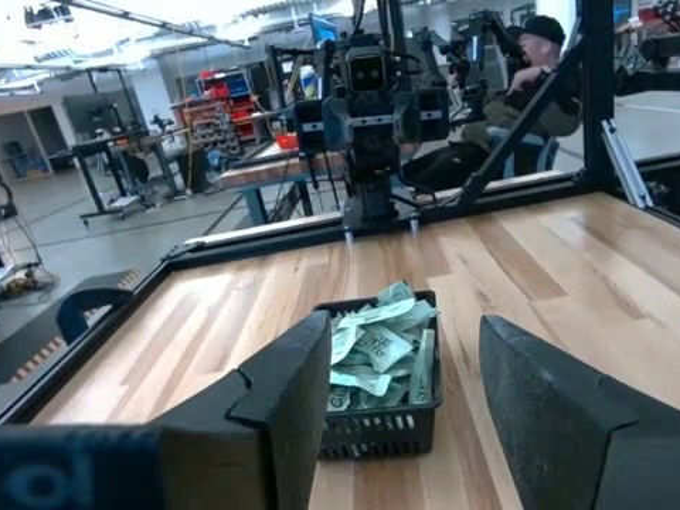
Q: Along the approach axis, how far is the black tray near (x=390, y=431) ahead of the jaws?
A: 0.145 metres.
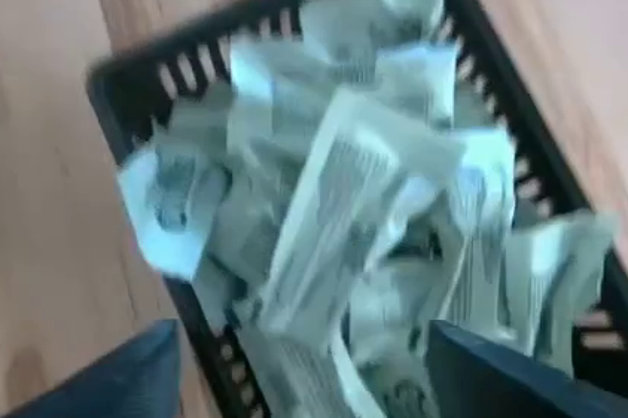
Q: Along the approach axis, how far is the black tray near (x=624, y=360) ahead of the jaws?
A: 0.017 metres.
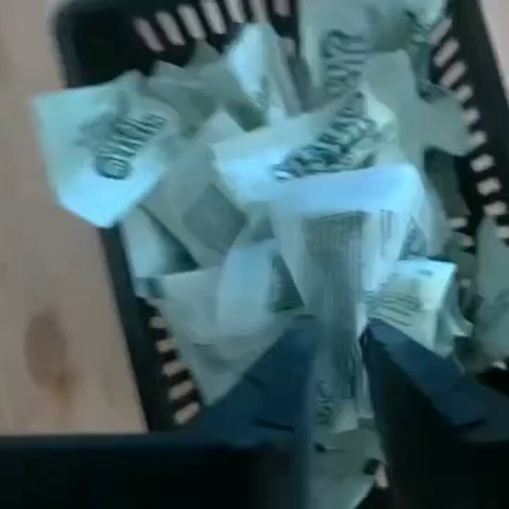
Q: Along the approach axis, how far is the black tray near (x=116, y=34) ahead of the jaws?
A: 0.042 metres.
